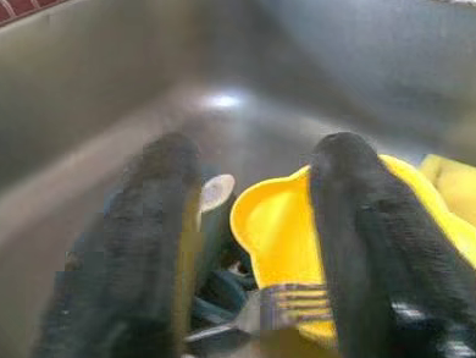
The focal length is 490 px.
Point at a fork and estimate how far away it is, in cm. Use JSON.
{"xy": [274, 308], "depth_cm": 25.8}
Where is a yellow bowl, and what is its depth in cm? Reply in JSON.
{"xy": [271, 216], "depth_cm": 30.3}
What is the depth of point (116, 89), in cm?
43.4
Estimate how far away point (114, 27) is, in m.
0.415
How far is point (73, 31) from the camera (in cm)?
39.2
